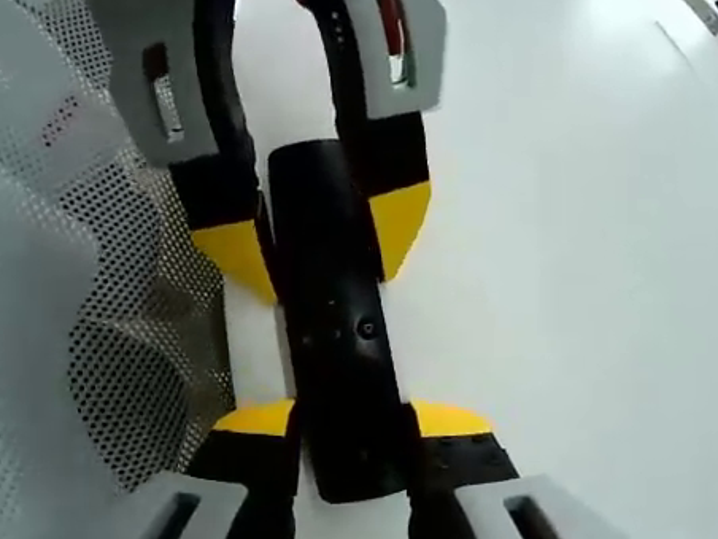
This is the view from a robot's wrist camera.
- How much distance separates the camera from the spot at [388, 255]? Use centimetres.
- about 11.7 cm
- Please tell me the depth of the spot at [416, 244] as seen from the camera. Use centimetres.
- about 14.4 cm
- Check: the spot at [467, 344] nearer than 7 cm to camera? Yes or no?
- no
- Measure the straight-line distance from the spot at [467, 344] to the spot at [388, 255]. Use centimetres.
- about 5.4 cm
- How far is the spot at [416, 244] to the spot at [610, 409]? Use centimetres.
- about 13.5 cm
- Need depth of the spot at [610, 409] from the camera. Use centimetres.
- about 12.4 cm
